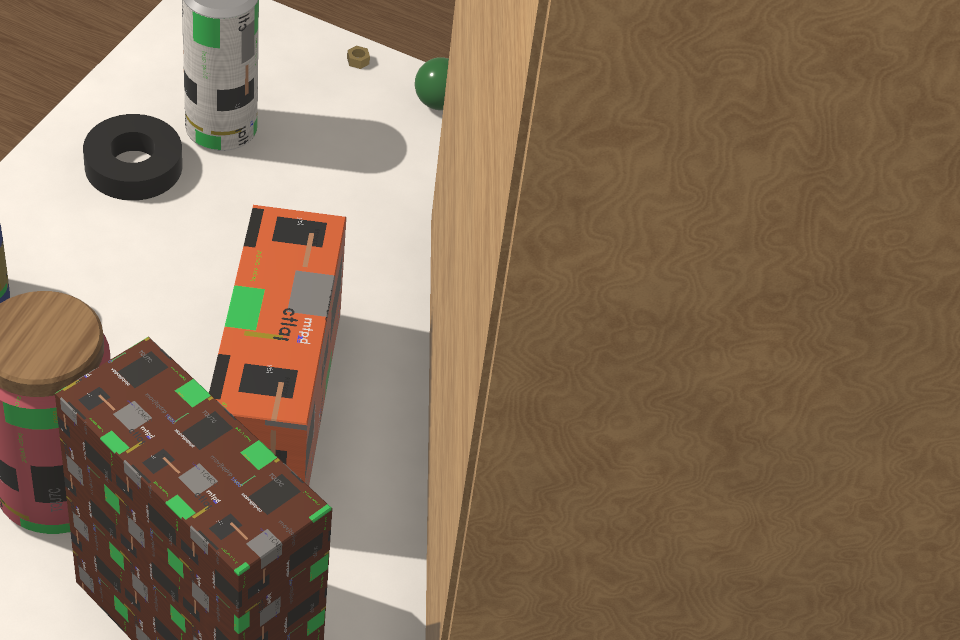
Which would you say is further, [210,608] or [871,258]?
[210,608]

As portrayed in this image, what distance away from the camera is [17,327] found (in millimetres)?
1079

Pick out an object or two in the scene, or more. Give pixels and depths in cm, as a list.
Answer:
- nut [356,54]: 148.0 cm

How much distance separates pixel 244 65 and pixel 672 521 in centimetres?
57.2

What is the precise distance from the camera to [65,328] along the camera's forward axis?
108.2 centimetres

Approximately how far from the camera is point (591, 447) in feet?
2.85

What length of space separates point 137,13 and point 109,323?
124.9 cm

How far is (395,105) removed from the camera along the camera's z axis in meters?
1.45

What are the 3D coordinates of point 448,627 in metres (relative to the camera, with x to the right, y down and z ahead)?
(-0.016, 0.161, 0.995)

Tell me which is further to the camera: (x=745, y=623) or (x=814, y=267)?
(x=745, y=623)

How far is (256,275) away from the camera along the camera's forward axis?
3.909ft

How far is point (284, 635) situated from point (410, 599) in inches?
5.70

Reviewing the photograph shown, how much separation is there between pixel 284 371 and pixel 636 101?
18.98 inches

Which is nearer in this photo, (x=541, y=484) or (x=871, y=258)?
(x=871, y=258)

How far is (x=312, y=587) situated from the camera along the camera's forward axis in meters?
1.02

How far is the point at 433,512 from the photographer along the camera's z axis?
1137mm

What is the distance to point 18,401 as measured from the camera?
1067 millimetres

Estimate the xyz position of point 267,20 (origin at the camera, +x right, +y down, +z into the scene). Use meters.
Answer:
(-0.168, -0.237, 1.501)
